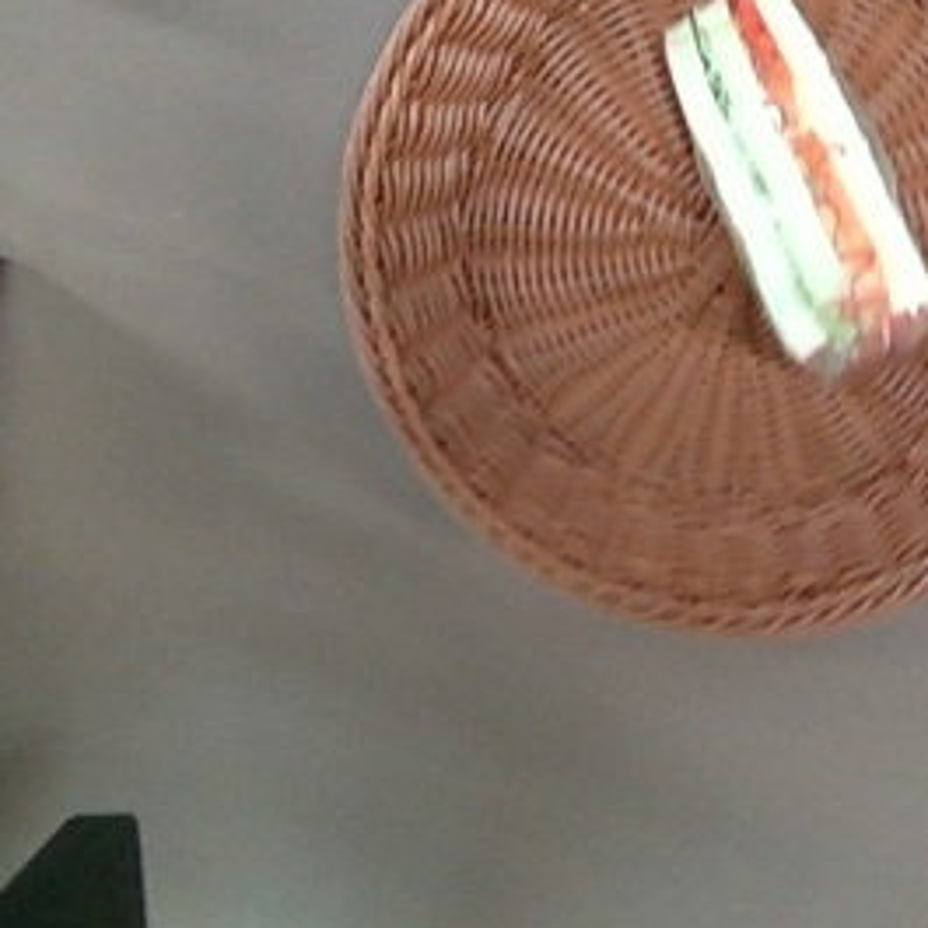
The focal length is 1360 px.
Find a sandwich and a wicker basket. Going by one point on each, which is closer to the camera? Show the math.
Sandwich: at (796, 169), depth ≈ 43.9 cm
Wicker basket: at (541, 299), depth ≈ 53.9 cm
Depths: 43.9 < 53.9
Answer: sandwich
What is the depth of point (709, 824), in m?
0.61
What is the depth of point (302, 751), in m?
0.62
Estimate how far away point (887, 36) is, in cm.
50.1
